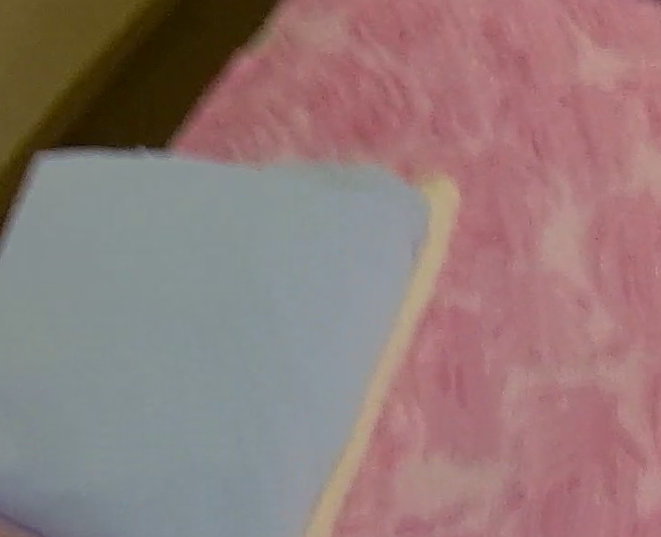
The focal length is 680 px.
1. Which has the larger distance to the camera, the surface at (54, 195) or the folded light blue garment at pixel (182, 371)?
the surface at (54, 195)
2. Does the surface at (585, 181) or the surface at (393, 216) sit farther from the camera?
the surface at (585, 181)
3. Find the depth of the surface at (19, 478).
30.3 centimetres
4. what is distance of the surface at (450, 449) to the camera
40.2 centimetres
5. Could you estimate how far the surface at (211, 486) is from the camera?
29.9 centimetres
